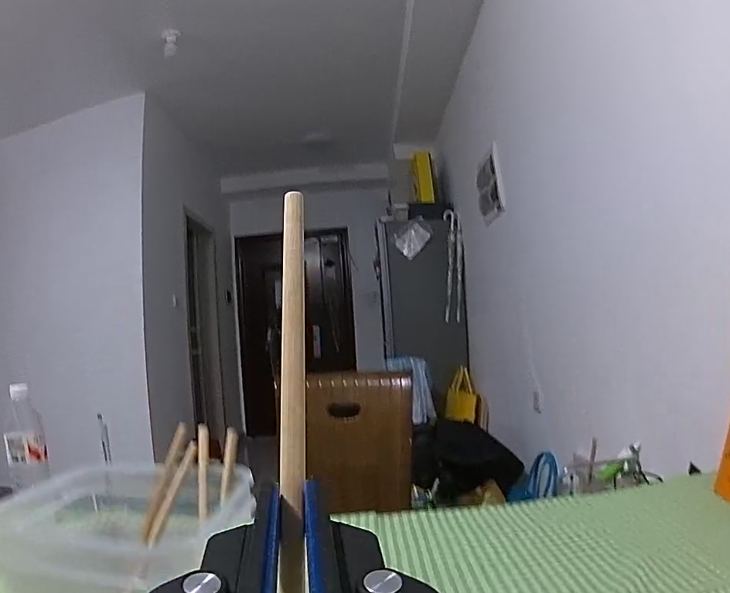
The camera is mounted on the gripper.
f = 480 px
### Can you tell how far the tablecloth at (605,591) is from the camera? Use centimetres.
Around 37.8 cm.

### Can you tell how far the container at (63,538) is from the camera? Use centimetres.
Around 17.7 cm.

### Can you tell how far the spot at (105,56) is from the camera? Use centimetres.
Around 228.1 cm.

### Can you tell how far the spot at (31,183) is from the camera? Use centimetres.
Around 269.6 cm.

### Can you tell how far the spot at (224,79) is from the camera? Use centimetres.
Around 285.2 cm.

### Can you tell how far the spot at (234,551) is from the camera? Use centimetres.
Around 8.5 cm.

